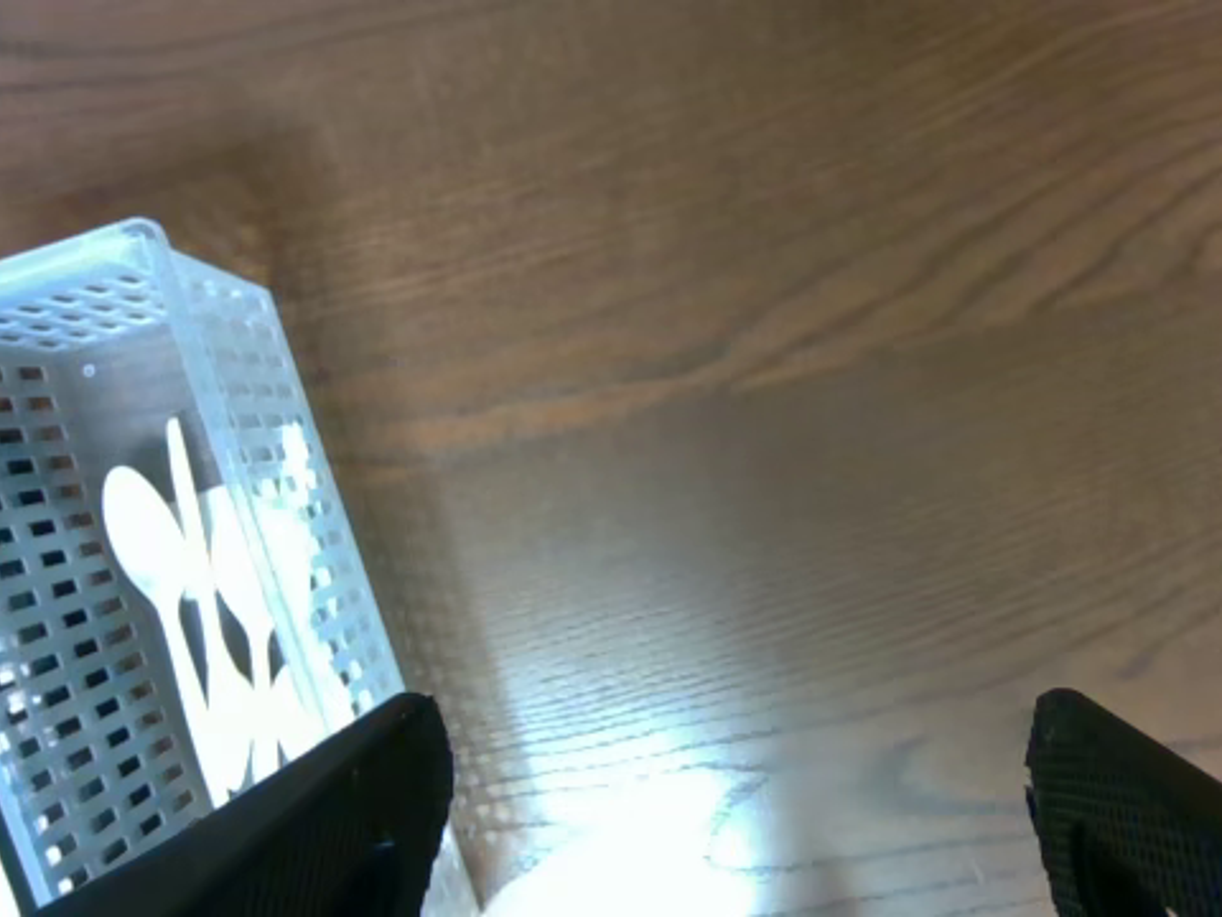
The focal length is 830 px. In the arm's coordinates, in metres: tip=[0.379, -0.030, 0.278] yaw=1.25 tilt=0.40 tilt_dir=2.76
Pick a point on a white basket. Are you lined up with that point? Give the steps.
White basket: pixel (95, 340)
Where the gripper would land: (710, 514)
Offset right in the picture ≈ -0.275 m
Offset up in the picture ≈ 0.078 m
Picture right, in the arm's axes = (cos(yaw), sin(yaw)) = (cos(1.25), sin(1.25)) = (0.315, 0.949)
Picture up, in the arm's axes = (-sin(yaw), cos(yaw)) = (-0.949, 0.315)
Move = offset right * picture right + offset up * picture up = -0.275 * (0.315, 0.949) + 0.078 * (-0.949, 0.315) = (-0.161, -0.236) m
Target = tip + move = (0.379, -0.030) + (-0.161, -0.236) = (0.218, -0.266) m
Distance to move = sqrt((-0.161)^2 + (-0.236)^2) = 0.286 m
Lined up (within 0.02 m)? 0.286 >= 0.02, so no
